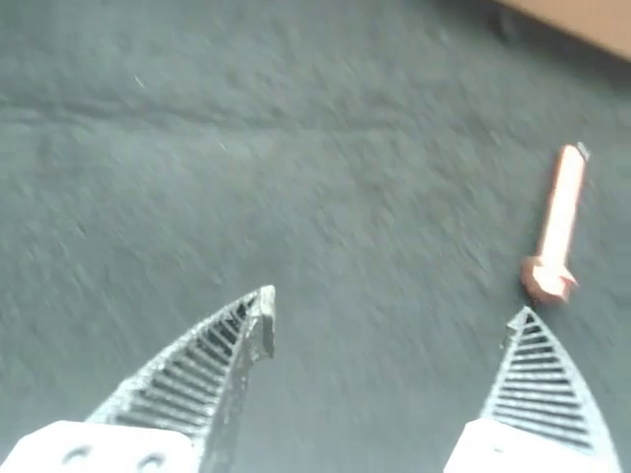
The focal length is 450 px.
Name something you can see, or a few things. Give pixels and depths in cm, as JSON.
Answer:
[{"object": "bolt", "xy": [557, 222], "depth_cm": 21.0}]

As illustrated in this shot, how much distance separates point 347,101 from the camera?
222mm

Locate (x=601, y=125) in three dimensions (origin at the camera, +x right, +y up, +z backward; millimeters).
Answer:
(152, 54, -230)

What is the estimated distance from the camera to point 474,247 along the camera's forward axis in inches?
8.20

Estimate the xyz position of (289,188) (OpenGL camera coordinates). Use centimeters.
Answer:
(-0.7, 2.0, -20.8)

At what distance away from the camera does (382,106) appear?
22.3 cm

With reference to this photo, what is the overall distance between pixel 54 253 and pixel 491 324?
19.1 centimetres

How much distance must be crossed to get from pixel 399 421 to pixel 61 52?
0.746 ft

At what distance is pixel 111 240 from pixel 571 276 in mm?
203

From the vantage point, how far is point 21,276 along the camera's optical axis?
18.6 cm

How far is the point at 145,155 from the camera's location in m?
0.20

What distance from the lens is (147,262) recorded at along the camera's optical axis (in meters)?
0.19

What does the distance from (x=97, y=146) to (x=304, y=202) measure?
3.82 inches

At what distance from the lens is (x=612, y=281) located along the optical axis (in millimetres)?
209

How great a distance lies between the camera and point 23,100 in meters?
0.21

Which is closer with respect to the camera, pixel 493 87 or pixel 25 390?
pixel 25 390

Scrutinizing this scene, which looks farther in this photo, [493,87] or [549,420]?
[493,87]
